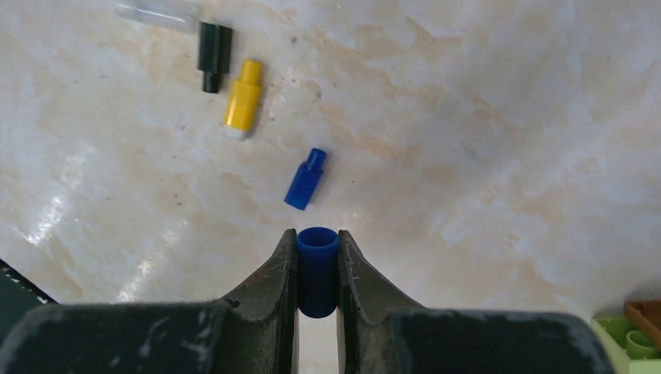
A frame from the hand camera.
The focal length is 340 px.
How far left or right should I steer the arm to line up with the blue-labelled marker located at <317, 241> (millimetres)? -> left by 1 mm
